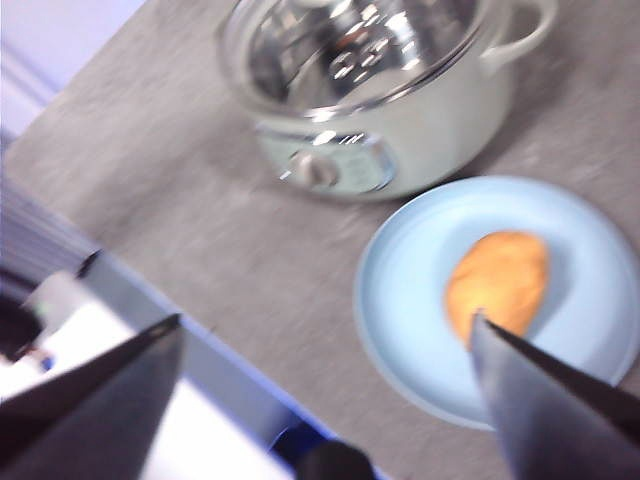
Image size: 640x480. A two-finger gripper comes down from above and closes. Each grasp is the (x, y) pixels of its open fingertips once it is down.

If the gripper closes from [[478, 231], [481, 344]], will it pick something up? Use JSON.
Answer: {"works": true}

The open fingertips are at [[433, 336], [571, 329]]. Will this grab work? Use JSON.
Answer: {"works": false, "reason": "slips"}

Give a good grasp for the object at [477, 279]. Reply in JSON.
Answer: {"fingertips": [[432, 289], [564, 284]]}

